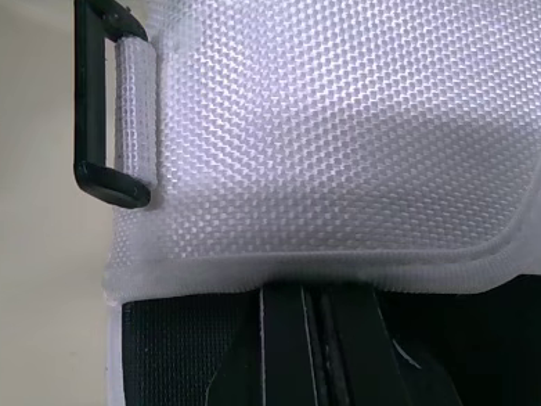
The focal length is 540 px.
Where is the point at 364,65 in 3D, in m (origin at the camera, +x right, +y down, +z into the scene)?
(0.015, -0.022, 0.089)

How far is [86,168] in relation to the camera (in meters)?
0.074

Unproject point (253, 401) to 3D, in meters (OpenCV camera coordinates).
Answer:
(-0.002, 0.024, 0.063)

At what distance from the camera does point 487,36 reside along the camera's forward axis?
9.7 centimetres

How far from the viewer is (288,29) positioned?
0.293 feet

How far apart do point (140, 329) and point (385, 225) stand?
0.146 feet

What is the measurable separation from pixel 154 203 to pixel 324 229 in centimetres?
2.8

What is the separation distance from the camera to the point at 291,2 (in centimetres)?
9.1

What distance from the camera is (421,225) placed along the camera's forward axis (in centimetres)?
8.4

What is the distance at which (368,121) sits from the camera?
8.7cm

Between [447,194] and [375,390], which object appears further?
[447,194]

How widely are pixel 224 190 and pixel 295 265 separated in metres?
0.016

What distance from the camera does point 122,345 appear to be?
92mm

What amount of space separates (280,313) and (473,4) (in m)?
0.065

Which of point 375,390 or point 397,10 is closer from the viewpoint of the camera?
point 375,390

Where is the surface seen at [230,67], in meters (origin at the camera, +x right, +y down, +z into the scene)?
(-0.006, -0.022, 0.089)

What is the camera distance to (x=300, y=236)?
80 millimetres

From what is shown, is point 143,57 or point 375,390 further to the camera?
point 143,57

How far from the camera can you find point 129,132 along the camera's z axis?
0.085 m

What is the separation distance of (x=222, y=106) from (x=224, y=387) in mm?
44
